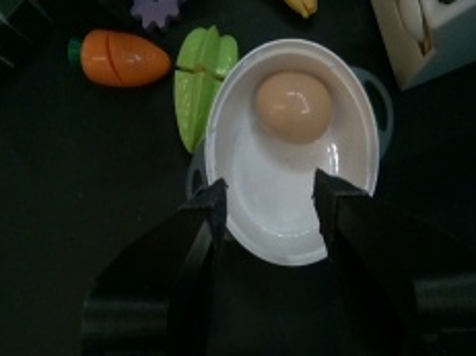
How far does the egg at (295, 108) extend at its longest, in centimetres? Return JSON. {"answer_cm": 5.4}
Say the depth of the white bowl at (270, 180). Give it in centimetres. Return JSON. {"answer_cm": 25.5}
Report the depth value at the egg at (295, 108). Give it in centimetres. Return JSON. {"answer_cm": 23.3}
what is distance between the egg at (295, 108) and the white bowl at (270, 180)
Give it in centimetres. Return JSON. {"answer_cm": 4.9}
